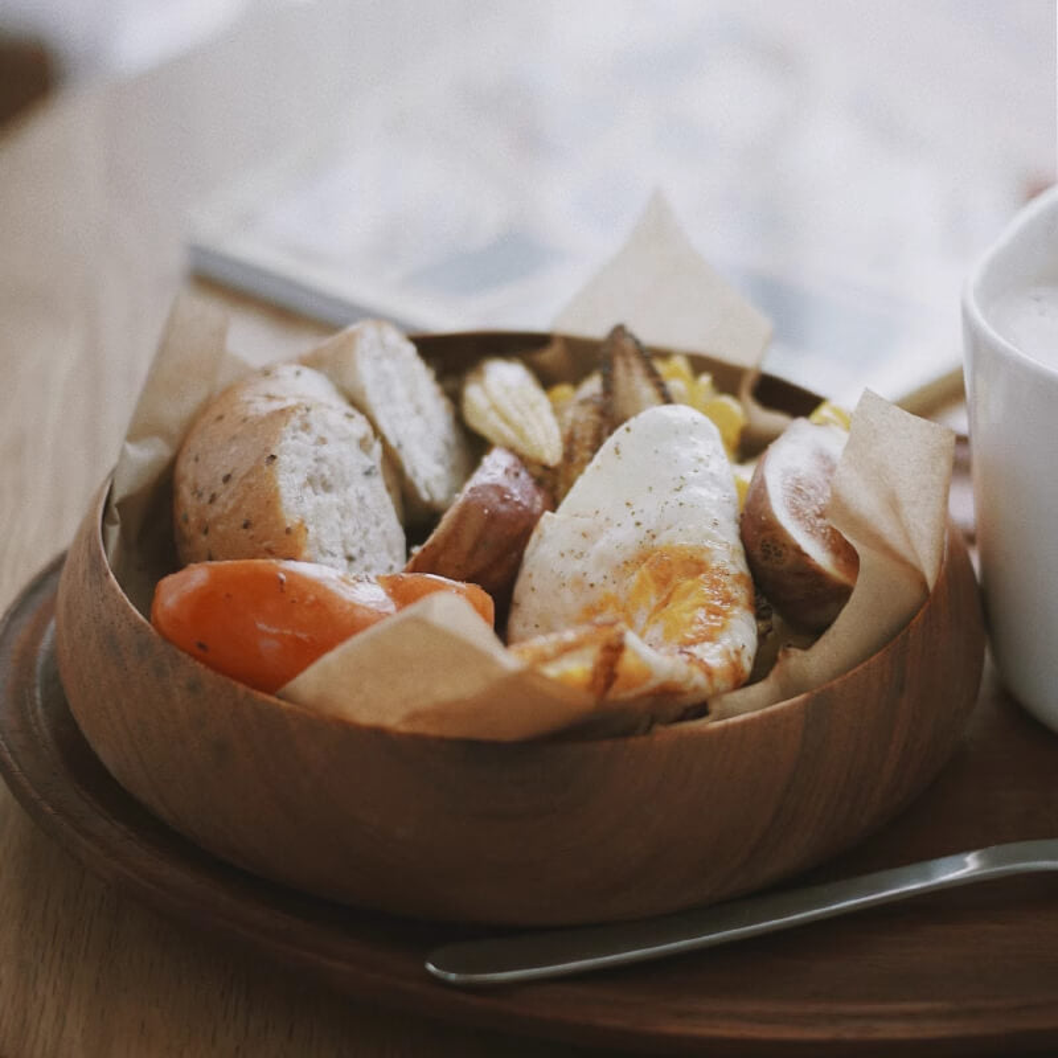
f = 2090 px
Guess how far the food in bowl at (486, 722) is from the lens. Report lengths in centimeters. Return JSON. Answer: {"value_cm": 36.9}
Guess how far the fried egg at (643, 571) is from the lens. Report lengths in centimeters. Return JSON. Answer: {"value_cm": 42.9}
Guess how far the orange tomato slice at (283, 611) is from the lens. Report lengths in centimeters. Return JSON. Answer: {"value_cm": 40.0}
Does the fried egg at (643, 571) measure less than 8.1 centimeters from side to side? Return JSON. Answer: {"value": true}
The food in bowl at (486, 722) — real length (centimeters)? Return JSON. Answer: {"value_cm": 16.1}
